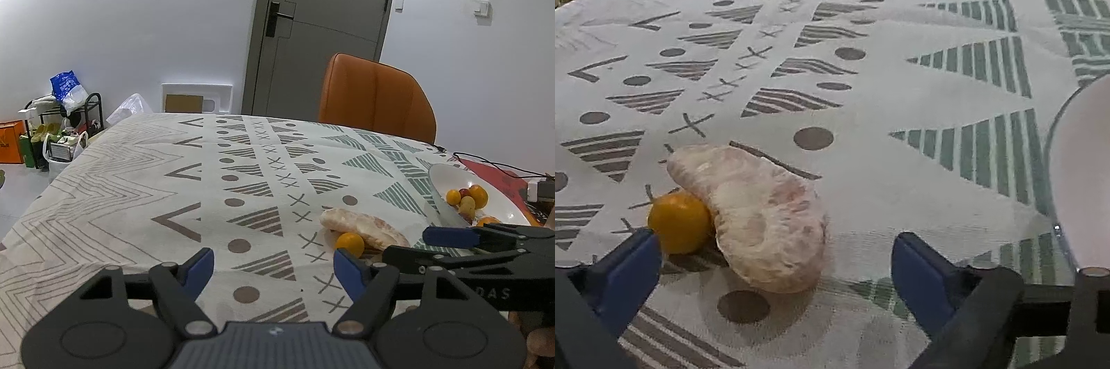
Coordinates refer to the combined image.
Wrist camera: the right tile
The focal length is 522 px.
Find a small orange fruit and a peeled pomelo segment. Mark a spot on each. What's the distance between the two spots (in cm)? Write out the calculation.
Small orange fruit: pixel (678, 212), depth: about 19.1 cm
Peeled pomelo segment: pixel (760, 219), depth: about 18.1 cm
Gap in the image plane: about 3.1 cm
Depth gap = 19.1 - 18.1 = 1.0 cm
Distance = sqrt(gap in the image plane^2 + depth gap^2) = sqrt(3.1^2 + 1.0^2) = 3.3 cm
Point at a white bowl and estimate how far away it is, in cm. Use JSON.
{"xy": [1108, 122], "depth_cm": 18.6}
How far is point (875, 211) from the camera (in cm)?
20.2
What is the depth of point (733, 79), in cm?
30.3
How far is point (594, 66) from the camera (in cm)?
35.3
